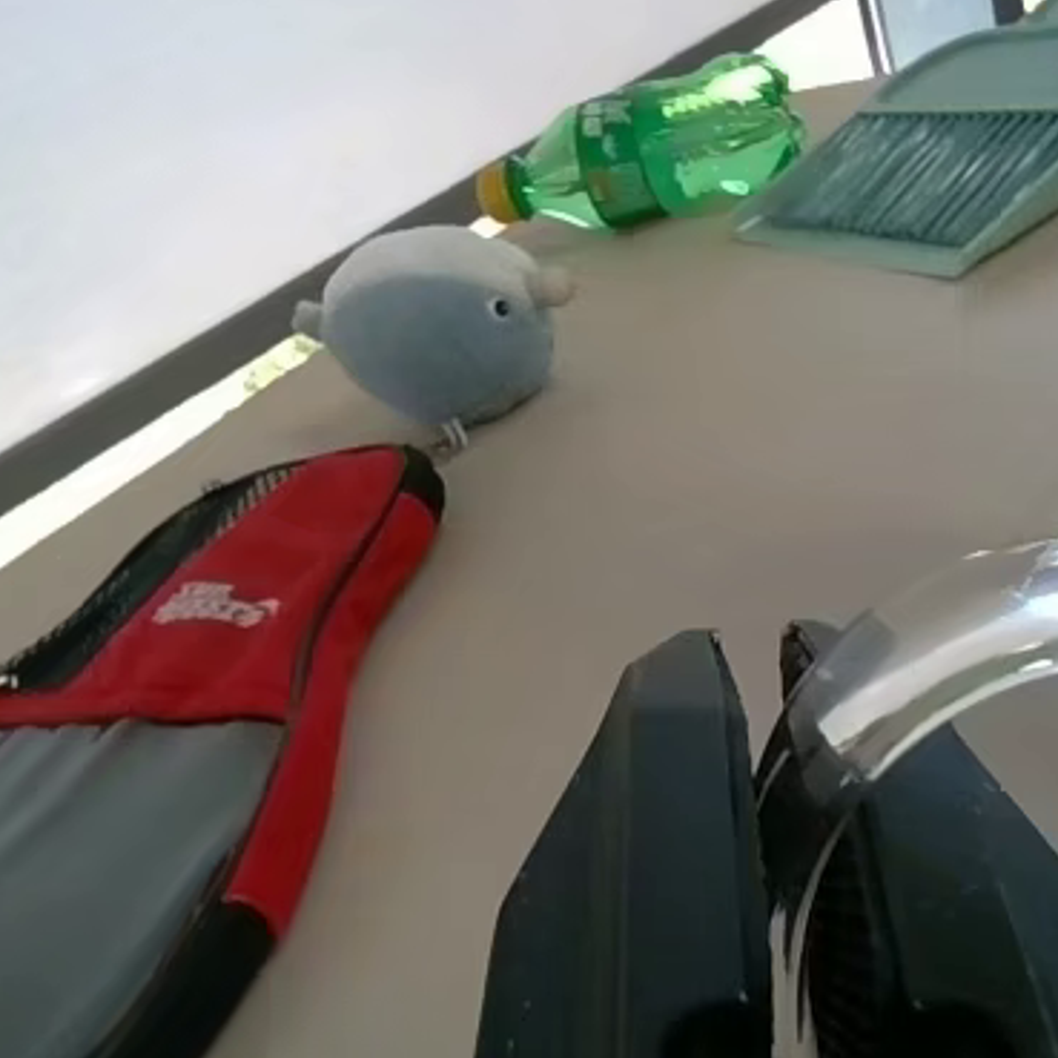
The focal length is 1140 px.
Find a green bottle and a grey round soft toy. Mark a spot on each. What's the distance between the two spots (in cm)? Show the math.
Green bottle: pixel (655, 147), depth ~ 53.5 cm
Grey round soft toy: pixel (434, 316), depth ~ 39.7 cm
Offset in the image plane ~ 13.7 cm
Depth offset = 53.5 - 39.7 = 13.8 cm
Distance = sqrt(offset in the image plane**2 + depth offset**2) = sqrt(13.7**2 + 13.8**2) = 19.4 cm
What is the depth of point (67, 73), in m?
0.607
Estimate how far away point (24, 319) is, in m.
0.614
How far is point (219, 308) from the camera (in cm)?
69.2
